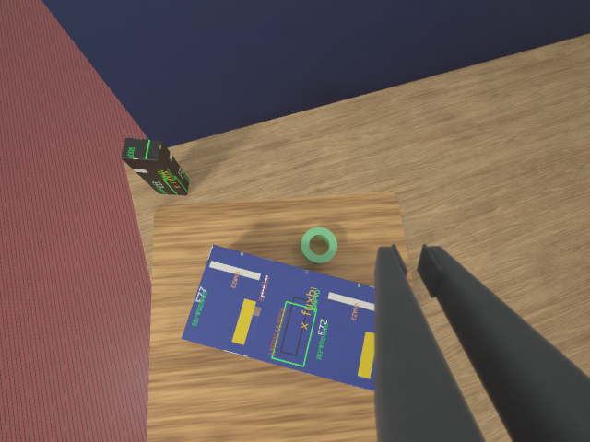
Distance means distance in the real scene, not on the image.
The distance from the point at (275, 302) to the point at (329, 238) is 13.5 cm.
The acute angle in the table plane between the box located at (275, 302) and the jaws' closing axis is 15°.
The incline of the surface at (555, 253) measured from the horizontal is 0°.
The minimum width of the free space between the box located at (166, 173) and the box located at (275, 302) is 11.2 cm.
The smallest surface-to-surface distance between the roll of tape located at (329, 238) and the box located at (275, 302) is 2.0 cm.
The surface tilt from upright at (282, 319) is 90°.
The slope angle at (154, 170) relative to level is 90°.
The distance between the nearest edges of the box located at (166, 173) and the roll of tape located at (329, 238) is 20.1 cm.
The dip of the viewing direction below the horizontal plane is 74°.
